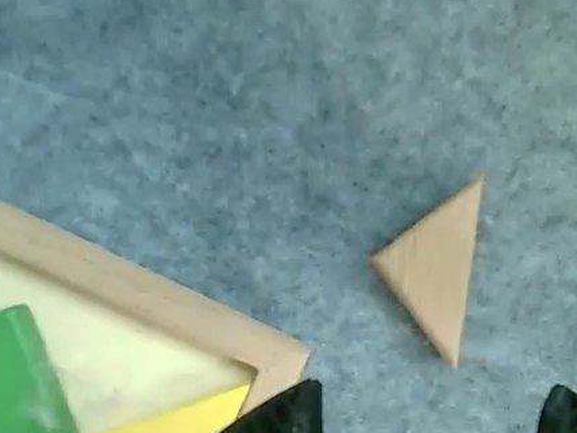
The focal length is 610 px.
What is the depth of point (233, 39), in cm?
15.4
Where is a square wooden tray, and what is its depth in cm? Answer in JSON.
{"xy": [119, 284], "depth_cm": 14.6}
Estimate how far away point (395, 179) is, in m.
0.158
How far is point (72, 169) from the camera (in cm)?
15.1
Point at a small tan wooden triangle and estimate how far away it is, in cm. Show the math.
Position in the image: (439, 269)
Endpoints: (372, 259), (471, 273)
Size in the image = √((471 − 372)² + (273 − 259)²) = 100 px
Physical size ≈ 2.5 cm
Distance from the camera = focal length × physical size / size in the image = 610 × 2.5 / 100 = 15.2 cm
